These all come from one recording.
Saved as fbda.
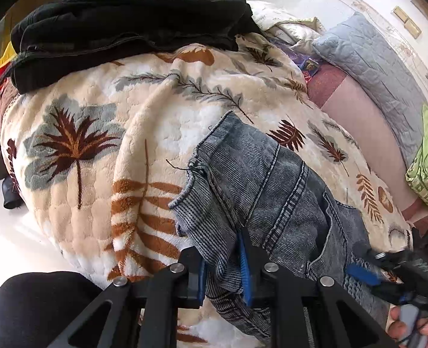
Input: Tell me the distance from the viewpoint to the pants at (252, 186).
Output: 15.8 cm.
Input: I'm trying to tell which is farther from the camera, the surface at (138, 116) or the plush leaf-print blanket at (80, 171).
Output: The surface at (138, 116).
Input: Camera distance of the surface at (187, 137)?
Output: 20.6 cm.
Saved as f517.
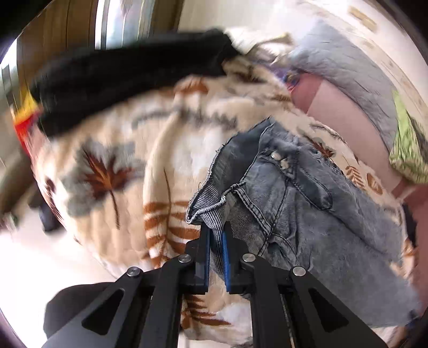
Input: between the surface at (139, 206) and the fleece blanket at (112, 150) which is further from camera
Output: The fleece blanket at (112, 150).
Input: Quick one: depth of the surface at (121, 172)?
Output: 18.2 cm.
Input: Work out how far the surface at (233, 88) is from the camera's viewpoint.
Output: 41.7 cm.
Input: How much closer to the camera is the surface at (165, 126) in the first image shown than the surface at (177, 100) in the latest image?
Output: 9.2 cm.
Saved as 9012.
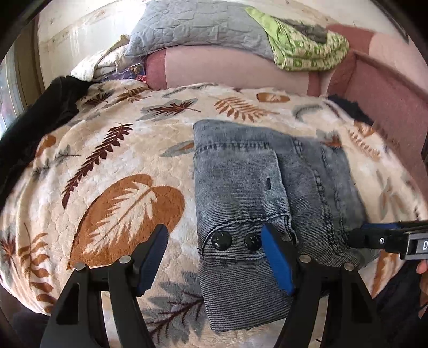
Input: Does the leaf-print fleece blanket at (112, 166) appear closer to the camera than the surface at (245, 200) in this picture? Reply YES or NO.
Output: NO.
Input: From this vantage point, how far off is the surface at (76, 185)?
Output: 18.8 cm.
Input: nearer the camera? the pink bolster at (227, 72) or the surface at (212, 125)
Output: The surface at (212, 125).
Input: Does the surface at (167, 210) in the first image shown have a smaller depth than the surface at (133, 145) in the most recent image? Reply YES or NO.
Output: YES.
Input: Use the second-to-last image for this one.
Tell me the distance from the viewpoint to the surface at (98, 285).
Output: 5.0 cm.
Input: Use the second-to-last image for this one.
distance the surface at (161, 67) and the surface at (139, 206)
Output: 33.3 cm.
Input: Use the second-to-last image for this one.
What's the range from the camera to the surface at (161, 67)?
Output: 30.2 cm.
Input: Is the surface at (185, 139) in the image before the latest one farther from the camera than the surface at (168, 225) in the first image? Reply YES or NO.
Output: YES.
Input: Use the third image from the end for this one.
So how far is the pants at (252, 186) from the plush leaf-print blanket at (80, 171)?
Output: 15.9 cm.
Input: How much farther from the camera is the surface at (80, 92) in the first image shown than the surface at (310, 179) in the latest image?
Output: 3.8 cm.
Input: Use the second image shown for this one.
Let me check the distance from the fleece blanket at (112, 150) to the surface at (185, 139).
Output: 11.0 cm.
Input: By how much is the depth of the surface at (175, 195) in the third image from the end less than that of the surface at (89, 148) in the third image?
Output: 8.8 cm.
